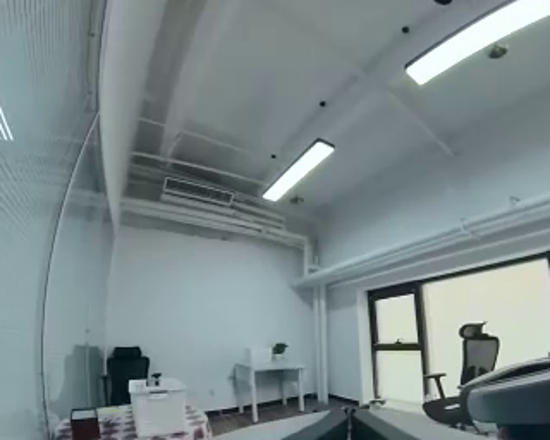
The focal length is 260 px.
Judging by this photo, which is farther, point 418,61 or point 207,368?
point 207,368

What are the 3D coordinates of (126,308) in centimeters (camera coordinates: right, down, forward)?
(-199.6, 104.3, 324.6)

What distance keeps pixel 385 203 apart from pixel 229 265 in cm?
254.3

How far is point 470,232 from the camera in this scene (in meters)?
1.95

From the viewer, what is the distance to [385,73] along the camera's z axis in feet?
7.03

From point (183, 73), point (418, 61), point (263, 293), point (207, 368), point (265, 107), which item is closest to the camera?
point (418, 61)

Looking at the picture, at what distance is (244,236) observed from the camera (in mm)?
4487

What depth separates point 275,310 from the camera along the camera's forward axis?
13.717 feet

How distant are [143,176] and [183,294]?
1700mm

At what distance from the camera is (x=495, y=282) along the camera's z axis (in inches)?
84.80

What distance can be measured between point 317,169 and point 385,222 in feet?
3.98

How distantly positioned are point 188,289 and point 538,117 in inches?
188.76

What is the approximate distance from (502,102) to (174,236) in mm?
4520

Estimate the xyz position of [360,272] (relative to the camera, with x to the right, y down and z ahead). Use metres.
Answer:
(1.184, 0.722, 3.480)

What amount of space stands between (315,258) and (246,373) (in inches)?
88.53

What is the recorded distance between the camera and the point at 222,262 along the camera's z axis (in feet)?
13.55

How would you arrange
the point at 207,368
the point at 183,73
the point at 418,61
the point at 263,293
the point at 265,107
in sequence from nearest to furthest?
the point at 418,61 → the point at 183,73 → the point at 265,107 → the point at 207,368 → the point at 263,293

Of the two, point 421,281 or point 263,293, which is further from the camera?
point 263,293

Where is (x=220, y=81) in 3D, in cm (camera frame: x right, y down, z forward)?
(-57.3, -136.8, 262.5)

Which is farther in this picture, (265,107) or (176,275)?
(176,275)

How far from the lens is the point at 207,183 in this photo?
3847mm

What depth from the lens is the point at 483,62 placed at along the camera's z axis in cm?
182.8

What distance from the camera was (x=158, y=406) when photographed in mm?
989
